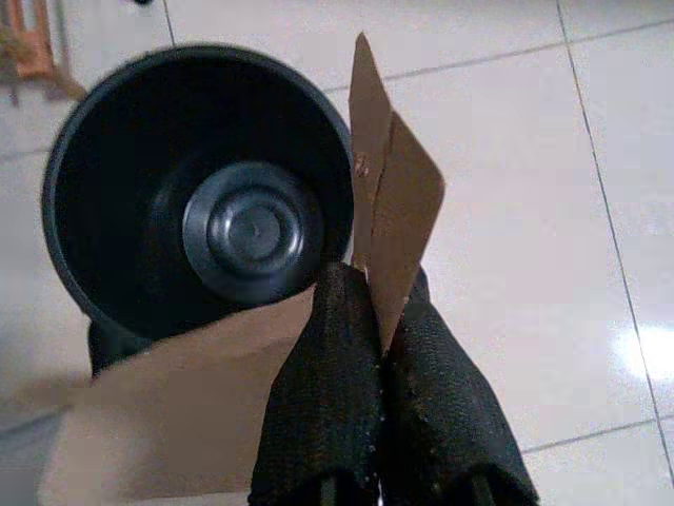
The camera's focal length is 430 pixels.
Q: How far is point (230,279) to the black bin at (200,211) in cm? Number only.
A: 9.5
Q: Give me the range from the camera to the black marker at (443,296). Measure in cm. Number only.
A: Not visible
